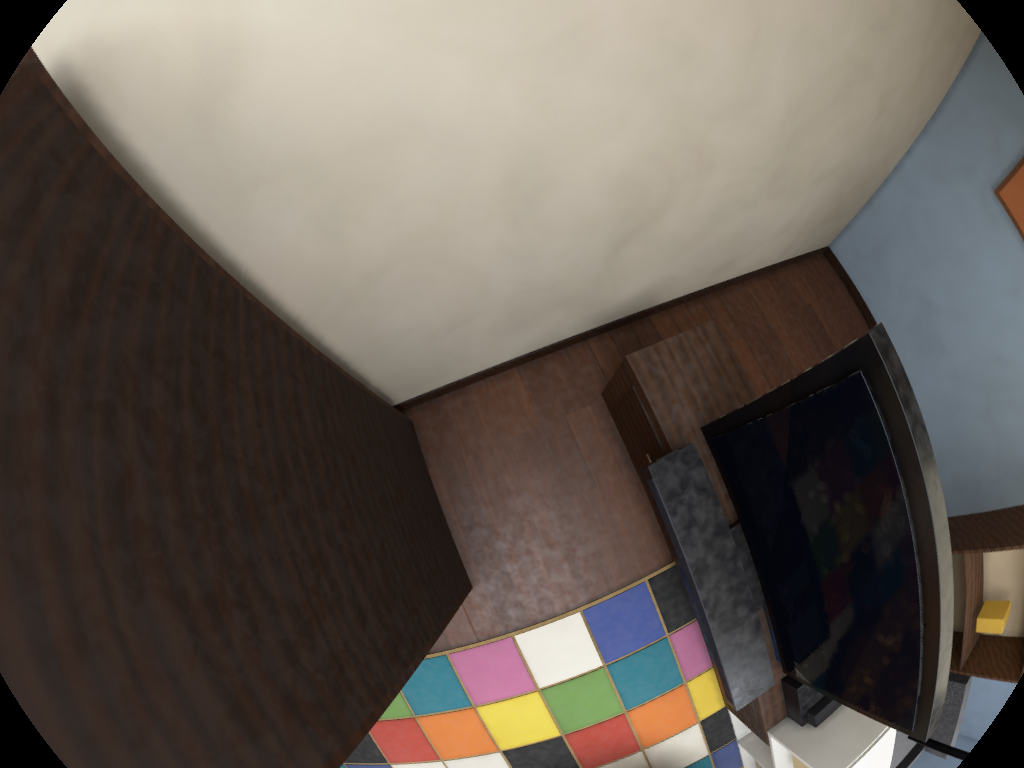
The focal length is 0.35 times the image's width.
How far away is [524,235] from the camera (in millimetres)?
904

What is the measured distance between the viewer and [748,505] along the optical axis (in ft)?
2.897

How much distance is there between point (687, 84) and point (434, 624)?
60.64 inches

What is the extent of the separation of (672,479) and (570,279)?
0.753 metres

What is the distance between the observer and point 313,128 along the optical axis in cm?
41.5

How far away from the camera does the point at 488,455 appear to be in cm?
161.4

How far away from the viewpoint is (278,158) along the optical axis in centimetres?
43.0

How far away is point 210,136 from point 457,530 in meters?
1.614

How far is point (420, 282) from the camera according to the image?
0.921 m

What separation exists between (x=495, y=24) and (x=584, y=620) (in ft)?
6.354

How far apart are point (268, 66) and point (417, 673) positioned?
2.086 metres

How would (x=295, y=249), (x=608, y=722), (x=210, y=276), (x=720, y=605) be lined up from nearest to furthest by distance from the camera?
(x=210, y=276)
(x=295, y=249)
(x=720, y=605)
(x=608, y=722)

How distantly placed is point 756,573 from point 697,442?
542 millimetres

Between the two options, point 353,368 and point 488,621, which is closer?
point 353,368

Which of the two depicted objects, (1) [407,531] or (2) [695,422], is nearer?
(1) [407,531]

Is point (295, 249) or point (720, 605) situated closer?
point (295, 249)

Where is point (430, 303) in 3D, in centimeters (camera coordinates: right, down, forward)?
(-24.5, -24.2, 102.8)

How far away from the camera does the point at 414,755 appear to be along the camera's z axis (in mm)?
1064

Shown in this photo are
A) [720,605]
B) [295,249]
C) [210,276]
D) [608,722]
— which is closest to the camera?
[210,276]

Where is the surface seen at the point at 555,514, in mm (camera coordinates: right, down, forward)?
(196, 587, 1513)

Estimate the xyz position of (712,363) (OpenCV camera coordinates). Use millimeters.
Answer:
(763, -78, 1201)

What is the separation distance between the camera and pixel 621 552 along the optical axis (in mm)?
1438

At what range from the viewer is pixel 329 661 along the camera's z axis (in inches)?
14.96
